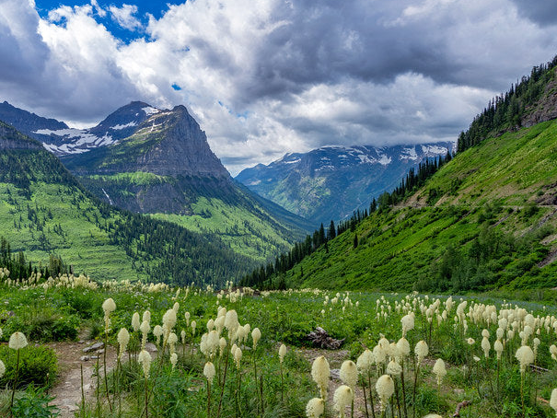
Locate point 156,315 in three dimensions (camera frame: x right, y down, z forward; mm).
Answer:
(-4322, 3627, 12841)

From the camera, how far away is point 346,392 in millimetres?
3744

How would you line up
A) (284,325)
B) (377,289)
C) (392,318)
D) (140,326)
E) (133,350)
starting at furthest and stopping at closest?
(377,289), (392,318), (284,325), (133,350), (140,326)

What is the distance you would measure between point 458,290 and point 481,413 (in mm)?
60366

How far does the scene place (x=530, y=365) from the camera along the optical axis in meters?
12.3

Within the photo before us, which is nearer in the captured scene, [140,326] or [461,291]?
[140,326]

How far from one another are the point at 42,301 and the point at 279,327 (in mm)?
9898

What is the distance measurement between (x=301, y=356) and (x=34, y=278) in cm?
2272

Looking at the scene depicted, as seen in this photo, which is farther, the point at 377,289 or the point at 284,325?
the point at 377,289

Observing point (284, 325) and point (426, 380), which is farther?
point (284, 325)

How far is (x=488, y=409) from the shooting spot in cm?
890

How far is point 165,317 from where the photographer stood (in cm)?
551

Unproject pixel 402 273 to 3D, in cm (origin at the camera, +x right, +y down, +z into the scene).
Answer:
(2452, 1314, 8584)

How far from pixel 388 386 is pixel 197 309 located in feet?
42.8

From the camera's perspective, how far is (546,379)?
35.8 feet

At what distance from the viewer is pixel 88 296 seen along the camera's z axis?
16.4 m

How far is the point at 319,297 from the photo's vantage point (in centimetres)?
2995

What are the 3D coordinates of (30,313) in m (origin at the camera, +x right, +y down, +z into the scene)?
(-8.76, 3.67, 12.43)

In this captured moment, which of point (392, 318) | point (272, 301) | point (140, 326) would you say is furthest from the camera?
point (272, 301)

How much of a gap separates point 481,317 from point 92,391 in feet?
34.7

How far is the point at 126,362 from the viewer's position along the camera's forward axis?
31.5 ft

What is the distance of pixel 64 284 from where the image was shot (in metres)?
20.4

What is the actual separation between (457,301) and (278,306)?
17973 millimetres
